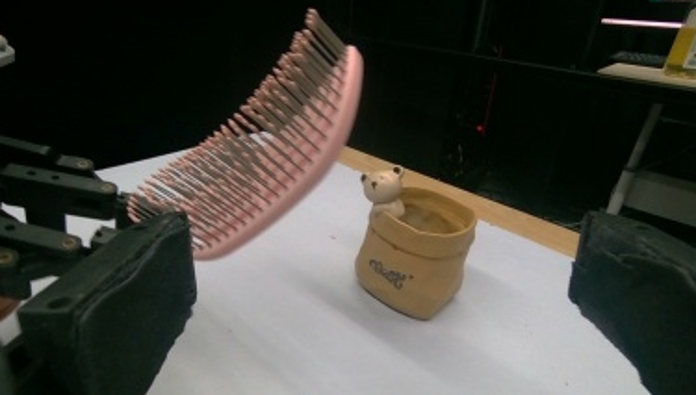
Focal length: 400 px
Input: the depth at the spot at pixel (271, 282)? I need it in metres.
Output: 0.331
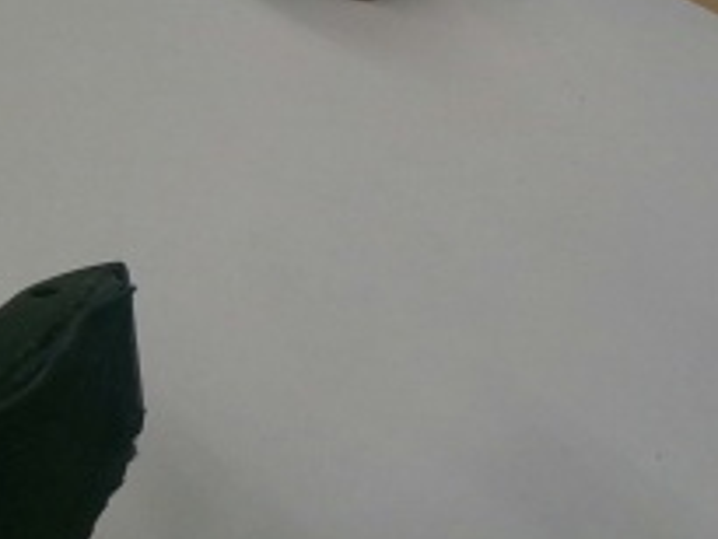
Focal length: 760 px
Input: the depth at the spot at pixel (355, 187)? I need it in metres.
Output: 0.217
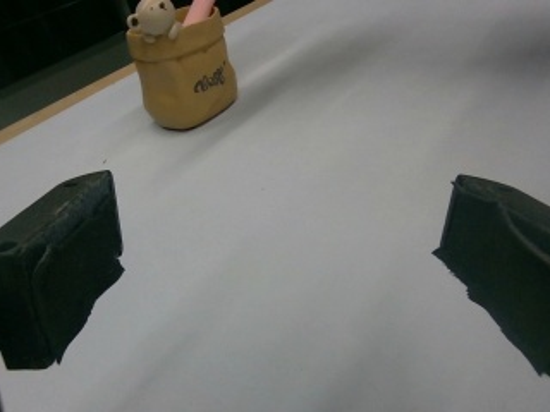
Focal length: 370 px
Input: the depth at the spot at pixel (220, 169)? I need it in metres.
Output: 0.264
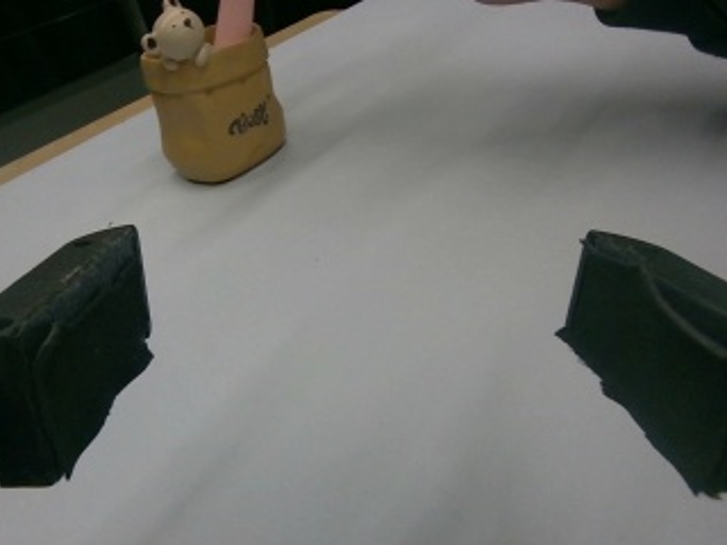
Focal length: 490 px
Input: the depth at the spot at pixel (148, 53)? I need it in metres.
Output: 0.269
